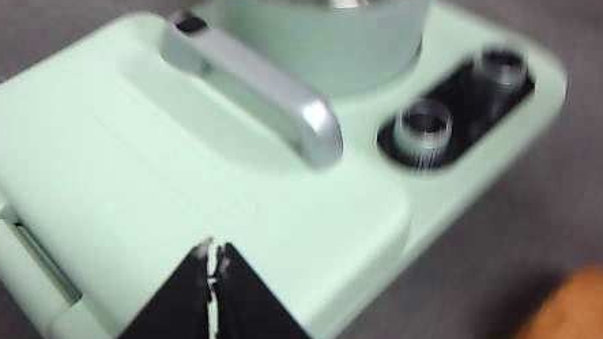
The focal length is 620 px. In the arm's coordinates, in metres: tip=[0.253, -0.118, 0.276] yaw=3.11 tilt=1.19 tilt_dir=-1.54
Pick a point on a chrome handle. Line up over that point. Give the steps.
Chrome handle: at (195, 46)
Where the gripper would land: below the picture
Offset right in the picture ≈ -0.029 m
Offset up in the picture ≈ 0.231 m
Picture right, in the arm's axes = (cos(yaw), sin(yaw)) = (cos(3.11), sin(3.11)) = (-1.000, 0.032)
Picture up, in the arm's axes = (-sin(yaw), cos(yaw)) = (-0.032, -1.000)
Move = offset right * picture right + offset up * picture up = -0.029 * (-1.000, 0.032) + 0.231 * (-0.032, -1.000) = (0.022, -0.232) m
Goal = tip + move = (0.253, -0.118) + (0.022, -0.232) = (0.275, -0.350) m
Length of the move = sqrt(0.022^2 + (-0.232)^2) = 0.233 m
Already lined up (within 0.02 m)? 0.233 >= 0.02, so no
